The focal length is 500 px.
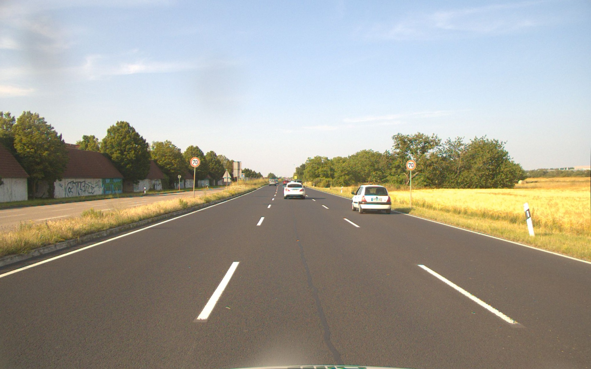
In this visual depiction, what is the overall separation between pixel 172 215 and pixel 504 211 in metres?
15.1

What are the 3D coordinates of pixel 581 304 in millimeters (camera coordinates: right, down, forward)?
(3682, 1536, 6511)

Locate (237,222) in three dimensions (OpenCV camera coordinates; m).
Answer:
(-2.36, 1.46, 18.72)

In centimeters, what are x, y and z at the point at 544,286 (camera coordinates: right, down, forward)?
(375, 154, 763)

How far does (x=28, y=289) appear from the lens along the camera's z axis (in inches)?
277

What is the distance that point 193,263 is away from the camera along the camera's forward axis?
9.40 meters

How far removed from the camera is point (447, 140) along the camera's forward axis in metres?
73.8

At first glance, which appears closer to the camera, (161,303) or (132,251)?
(161,303)

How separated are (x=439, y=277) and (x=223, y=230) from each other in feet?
28.3

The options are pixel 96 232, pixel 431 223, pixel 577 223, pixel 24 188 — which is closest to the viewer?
pixel 96 232

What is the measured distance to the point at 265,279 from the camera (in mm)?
7837

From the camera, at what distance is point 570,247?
1134 centimetres

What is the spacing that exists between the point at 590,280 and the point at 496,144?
2739 inches

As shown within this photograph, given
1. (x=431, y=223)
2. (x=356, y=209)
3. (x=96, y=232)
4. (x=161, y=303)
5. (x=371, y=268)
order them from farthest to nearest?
(x=356, y=209) > (x=431, y=223) > (x=96, y=232) > (x=371, y=268) > (x=161, y=303)

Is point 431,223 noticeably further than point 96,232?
Yes

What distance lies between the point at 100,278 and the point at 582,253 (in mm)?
9638

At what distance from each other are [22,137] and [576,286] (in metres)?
58.4

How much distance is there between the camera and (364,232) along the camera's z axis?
1541 centimetres

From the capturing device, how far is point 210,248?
1153 centimetres

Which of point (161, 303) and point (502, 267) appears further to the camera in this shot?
point (502, 267)

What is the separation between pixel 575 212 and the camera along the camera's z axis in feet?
66.0

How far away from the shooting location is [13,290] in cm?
694

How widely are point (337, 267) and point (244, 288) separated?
7.76ft
